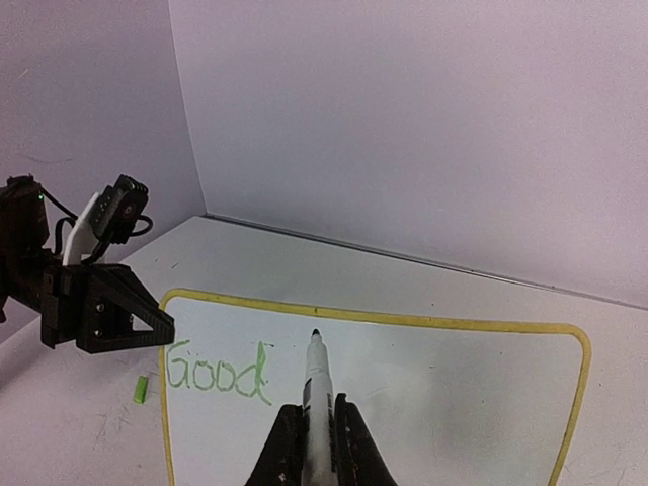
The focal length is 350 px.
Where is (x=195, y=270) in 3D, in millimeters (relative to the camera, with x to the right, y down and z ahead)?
(-231, 56, 650)

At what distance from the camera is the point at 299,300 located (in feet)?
1.78

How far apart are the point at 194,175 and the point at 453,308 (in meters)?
0.73

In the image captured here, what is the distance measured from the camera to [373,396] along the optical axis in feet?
0.64

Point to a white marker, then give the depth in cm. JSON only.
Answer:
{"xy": [317, 380], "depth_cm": 10.8}

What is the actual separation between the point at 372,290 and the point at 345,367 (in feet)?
1.16

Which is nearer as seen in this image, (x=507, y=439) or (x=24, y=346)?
(x=507, y=439)

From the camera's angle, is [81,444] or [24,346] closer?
[81,444]

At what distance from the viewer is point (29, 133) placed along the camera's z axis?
0.49 meters

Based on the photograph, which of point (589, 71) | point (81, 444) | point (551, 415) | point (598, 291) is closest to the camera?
point (551, 415)

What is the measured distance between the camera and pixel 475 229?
564mm

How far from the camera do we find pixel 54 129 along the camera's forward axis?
53.5 cm

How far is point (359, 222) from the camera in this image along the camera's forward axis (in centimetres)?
69.3

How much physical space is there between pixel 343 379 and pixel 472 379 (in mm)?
78

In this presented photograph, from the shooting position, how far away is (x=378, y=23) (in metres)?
0.48

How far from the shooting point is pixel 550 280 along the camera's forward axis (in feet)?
1.70

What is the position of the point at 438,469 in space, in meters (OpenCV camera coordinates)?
(0.078, 0.145, 0.181)

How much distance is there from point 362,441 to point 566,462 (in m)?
0.35
